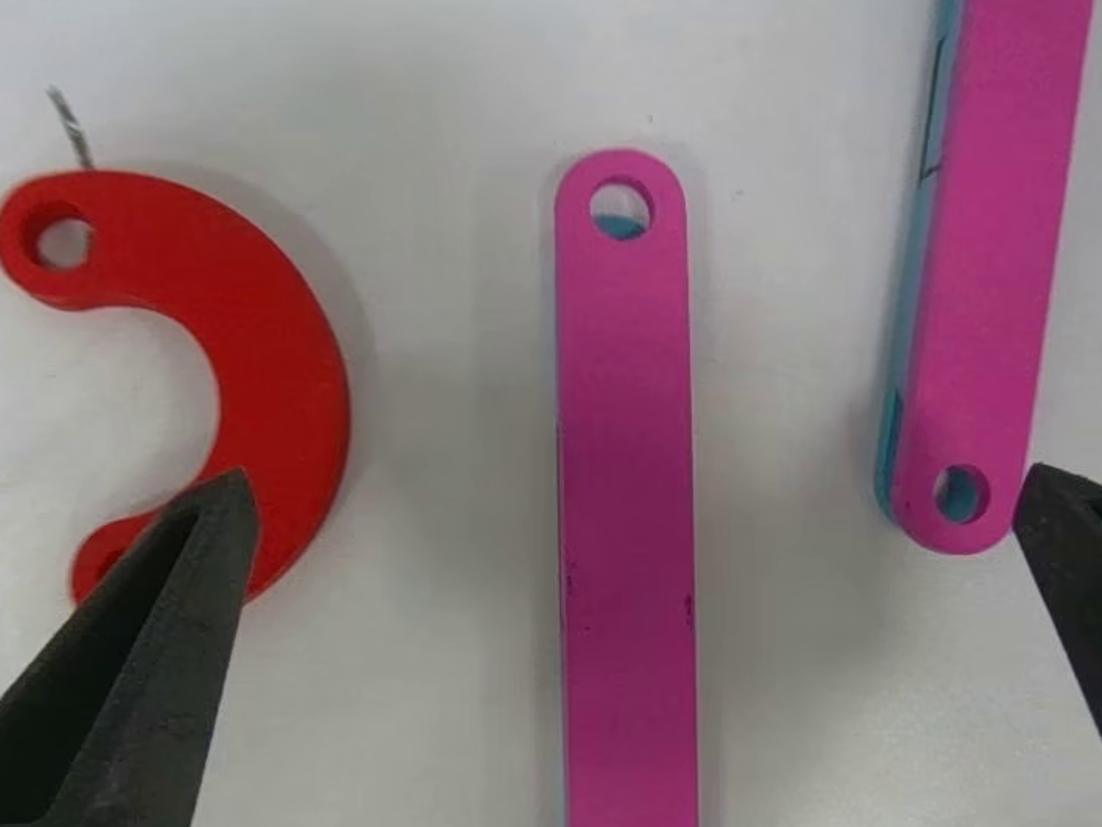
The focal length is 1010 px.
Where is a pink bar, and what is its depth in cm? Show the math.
Pixel: (628, 582)
Opposite edges: (560, 589), (696, 587)
Apparent size = √((696 - 560)² + (589 - 587)²) = 136 px
True size ≈ 2.0 cm
Distance from the camera = focal length × true size / apparent size = 1010 × 2.0 / 136 = 14.9 cm
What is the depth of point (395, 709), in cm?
15.5
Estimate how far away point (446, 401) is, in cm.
15.7
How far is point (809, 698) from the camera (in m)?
0.163
